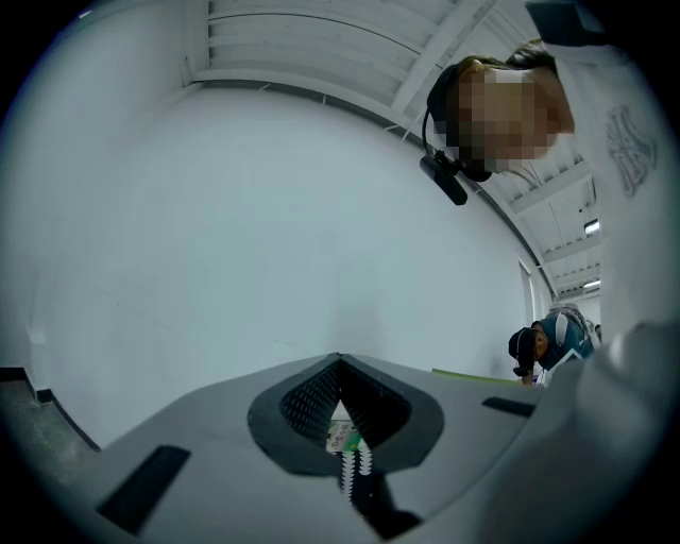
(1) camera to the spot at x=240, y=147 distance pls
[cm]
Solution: Roughly 64.3 cm
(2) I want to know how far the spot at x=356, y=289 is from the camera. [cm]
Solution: Roughly 61.3 cm
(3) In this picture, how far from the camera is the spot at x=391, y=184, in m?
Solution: Roughly 0.865 m
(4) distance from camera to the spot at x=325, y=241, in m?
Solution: Roughly 0.632 m
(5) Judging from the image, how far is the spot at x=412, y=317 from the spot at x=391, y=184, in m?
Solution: Roughly 0.760 m
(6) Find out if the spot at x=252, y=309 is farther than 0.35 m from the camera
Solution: Yes
